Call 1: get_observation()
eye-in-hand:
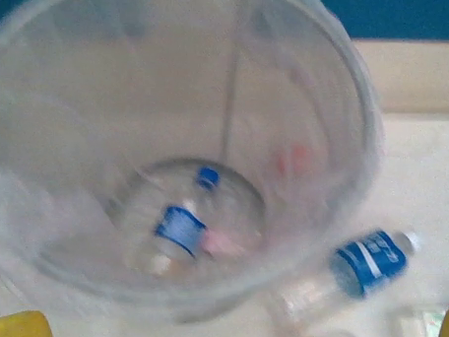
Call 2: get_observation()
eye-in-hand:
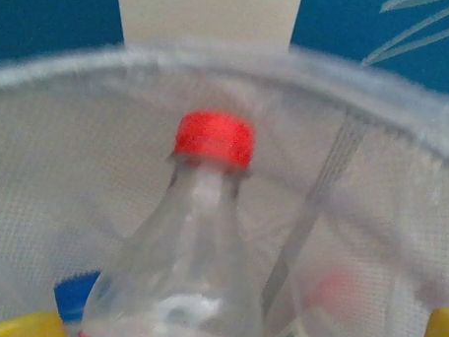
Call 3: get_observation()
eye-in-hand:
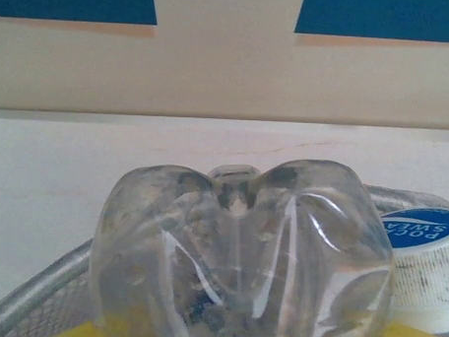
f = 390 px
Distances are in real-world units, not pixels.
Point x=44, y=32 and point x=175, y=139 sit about 0.166 m from each other.
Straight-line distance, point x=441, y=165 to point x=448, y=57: 0.135 m.
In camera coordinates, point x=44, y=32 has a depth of 0.360 m.
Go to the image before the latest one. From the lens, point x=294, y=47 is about 0.296 m away.
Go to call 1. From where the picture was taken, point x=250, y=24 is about 0.311 m away.
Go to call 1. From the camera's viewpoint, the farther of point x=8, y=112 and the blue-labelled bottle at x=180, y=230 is the blue-labelled bottle at x=180, y=230.
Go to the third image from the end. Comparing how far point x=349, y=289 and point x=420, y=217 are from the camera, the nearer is point x=349, y=289.
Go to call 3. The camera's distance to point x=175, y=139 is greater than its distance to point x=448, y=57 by 0.070 m.
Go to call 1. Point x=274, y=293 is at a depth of 0.464 m.
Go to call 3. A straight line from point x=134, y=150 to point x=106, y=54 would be 0.108 m long.
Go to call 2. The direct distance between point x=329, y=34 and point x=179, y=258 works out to 0.232 m.
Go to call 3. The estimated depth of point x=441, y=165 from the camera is 0.455 m.
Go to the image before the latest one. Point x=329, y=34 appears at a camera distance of 0.287 m.
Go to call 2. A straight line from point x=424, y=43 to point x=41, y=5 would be 0.277 m long.
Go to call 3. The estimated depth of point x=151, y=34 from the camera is 0.361 m.
